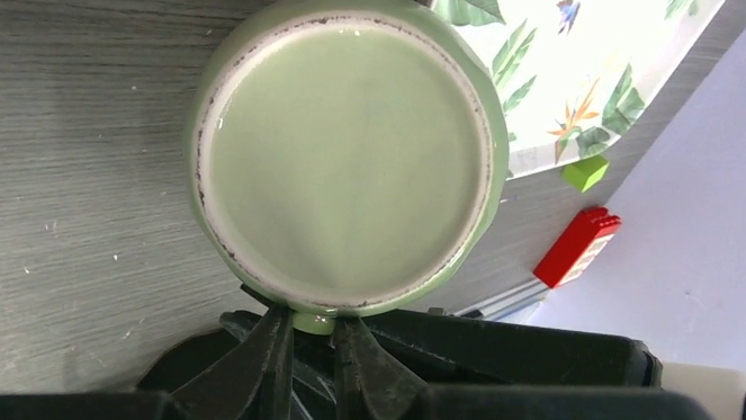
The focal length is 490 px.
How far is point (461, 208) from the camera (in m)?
0.118
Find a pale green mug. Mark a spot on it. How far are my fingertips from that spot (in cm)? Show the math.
Where the fingertips would meet: pixel (311, 313), depth ≈ 14.9 cm
Pale green mug: pixel (348, 142), depth ≈ 11.4 cm
Ahead = object depth − fingertip depth = 11.4 − 14.9 = -3.5 cm
Right of the fingertips ≈ 0.9 cm
Down from the fingertips ≈ -4.4 cm
Total distance = √(ahead² + right² + down²) = √((-3.5)² + 0.9² + (-4.4)²) = 5.7 cm
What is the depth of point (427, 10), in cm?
10.8
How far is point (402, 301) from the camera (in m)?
0.128
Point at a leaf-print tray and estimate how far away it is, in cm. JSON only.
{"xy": [583, 44], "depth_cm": 30.8}
